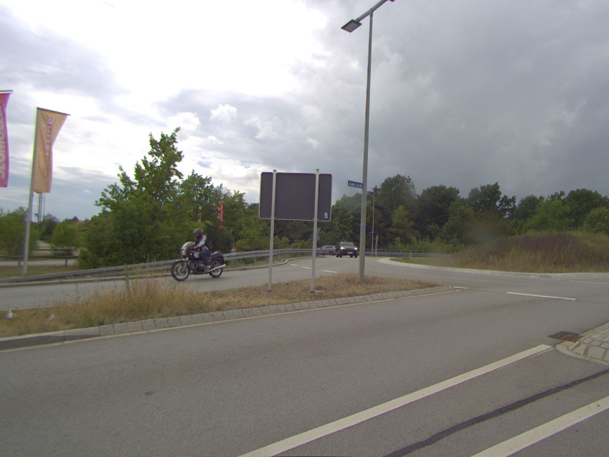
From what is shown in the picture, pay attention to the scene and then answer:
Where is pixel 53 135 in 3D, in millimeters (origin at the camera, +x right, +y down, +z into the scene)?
(-12189, -4349, 18432)

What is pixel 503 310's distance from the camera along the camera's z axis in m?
7.20

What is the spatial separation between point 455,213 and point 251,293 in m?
55.4

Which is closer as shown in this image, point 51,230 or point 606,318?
point 606,318

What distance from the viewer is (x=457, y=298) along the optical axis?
8.40 metres

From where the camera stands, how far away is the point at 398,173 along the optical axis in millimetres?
76258

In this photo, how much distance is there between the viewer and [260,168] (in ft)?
29.8

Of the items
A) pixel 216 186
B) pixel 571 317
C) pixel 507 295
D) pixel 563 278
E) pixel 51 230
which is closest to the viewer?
pixel 571 317

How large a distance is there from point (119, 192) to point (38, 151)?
5.43 m

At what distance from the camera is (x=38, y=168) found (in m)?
18.7

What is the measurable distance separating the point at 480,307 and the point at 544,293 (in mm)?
3328

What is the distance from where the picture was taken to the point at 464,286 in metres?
10.6

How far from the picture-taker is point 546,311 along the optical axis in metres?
7.13

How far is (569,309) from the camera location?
7.41 metres

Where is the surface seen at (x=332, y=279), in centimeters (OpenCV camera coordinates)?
(80, 139, 1055)

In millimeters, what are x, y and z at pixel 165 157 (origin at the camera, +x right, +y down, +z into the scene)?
(-9591, -4668, 26043)

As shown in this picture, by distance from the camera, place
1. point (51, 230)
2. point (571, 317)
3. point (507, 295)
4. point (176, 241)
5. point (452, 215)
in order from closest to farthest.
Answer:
point (571, 317)
point (507, 295)
point (176, 241)
point (51, 230)
point (452, 215)

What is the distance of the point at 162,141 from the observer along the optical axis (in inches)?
1131

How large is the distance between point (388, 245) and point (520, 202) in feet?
108

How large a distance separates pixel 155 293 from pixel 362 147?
7173mm

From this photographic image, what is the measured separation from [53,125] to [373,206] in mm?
56530

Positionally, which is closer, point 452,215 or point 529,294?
point 529,294
